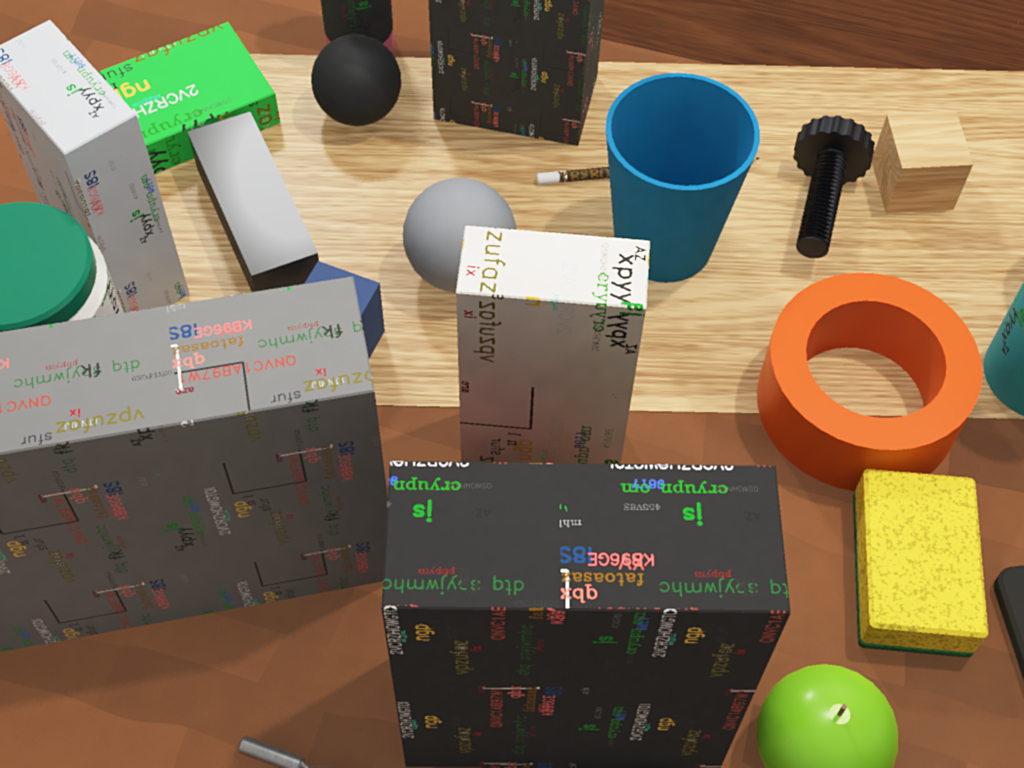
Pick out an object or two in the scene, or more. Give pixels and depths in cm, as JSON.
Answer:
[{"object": "box", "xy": [579, 610], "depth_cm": 55.3}]

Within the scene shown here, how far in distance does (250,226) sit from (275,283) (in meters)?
0.037

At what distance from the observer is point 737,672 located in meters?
0.607

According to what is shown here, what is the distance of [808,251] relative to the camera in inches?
34.05

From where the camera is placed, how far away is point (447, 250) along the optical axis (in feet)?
2.692

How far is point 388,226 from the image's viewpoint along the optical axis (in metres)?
0.896

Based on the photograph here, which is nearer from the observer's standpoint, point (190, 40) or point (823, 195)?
point (823, 195)

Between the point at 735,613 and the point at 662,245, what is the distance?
32.9 centimetres

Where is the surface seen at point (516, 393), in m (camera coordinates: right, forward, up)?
(0.002, 0.734, -0.005)

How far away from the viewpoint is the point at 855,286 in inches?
32.22

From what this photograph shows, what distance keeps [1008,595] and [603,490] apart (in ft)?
0.969

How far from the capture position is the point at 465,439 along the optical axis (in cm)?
77.9

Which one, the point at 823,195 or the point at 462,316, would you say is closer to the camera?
the point at 462,316

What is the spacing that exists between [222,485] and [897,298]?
392 millimetres

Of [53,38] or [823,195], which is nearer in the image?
[53,38]

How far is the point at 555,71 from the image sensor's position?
0.879 metres

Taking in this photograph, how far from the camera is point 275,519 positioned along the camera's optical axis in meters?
0.689

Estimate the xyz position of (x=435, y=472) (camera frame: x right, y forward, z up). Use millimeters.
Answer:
(-30, 582, -35)
